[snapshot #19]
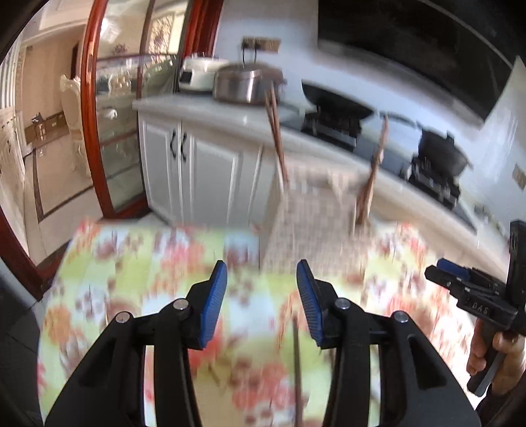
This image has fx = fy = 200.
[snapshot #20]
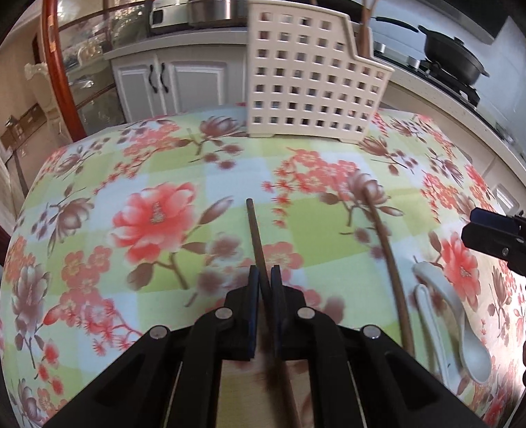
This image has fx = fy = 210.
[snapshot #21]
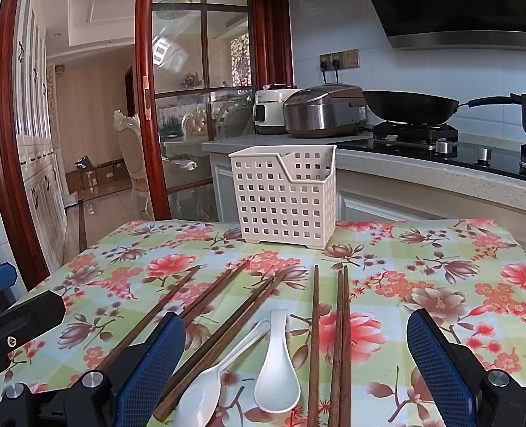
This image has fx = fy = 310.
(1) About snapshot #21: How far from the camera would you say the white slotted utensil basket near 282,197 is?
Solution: 450 mm
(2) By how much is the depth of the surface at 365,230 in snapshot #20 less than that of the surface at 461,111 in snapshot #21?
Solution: 766 mm
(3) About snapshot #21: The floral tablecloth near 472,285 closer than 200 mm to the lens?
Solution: no
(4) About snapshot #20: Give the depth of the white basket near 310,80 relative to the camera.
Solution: 166 mm
